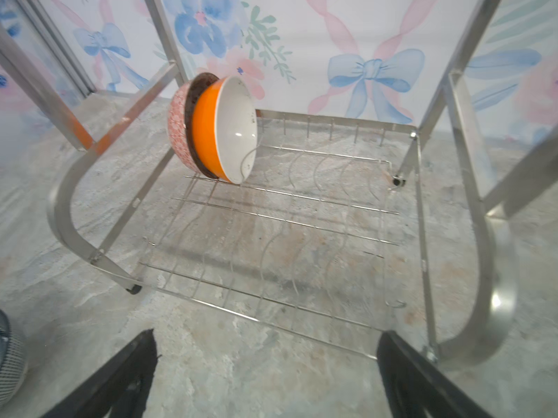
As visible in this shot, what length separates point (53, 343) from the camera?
0.833 feet

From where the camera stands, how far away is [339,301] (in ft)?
0.879

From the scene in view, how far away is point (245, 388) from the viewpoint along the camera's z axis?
227mm

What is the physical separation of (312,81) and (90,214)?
0.433 meters

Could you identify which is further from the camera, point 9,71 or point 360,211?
point 360,211

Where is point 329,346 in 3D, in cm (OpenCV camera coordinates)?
(5.1, 13.2, 24.3)

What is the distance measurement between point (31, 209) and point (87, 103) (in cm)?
29.3

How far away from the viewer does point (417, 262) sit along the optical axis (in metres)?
0.289

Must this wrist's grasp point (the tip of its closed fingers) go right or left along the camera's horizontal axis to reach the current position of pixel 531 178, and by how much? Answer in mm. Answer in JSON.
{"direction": "right", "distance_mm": 133}

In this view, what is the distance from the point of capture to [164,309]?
0.270 meters

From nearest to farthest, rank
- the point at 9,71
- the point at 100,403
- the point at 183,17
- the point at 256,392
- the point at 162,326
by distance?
the point at 100,403 < the point at 9,71 < the point at 256,392 < the point at 162,326 < the point at 183,17

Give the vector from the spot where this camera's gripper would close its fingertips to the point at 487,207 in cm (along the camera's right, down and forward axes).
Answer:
(12.9, -5.1, 5.1)

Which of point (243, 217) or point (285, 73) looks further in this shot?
point (285, 73)

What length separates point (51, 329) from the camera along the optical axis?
0.862 feet

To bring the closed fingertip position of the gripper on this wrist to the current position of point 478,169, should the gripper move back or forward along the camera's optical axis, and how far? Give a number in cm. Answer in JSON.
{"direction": "forward", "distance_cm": 6.9}

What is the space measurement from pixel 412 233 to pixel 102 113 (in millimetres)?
645

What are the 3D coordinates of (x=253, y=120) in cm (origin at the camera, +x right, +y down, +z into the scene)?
(-3.7, -11.7, 33.0)

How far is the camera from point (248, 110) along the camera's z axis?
12.48 inches

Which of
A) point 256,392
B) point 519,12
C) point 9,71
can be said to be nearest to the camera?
point 9,71

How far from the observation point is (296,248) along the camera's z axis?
306 mm

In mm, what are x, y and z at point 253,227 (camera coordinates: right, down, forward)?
(-38, 25, 325)

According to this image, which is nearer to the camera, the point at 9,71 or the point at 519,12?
the point at 9,71

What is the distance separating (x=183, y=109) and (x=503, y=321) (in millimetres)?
287

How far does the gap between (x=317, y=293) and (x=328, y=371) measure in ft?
0.233

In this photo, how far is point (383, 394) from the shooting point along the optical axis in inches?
8.75

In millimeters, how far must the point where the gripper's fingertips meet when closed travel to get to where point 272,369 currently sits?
173

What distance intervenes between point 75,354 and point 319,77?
0.510 m
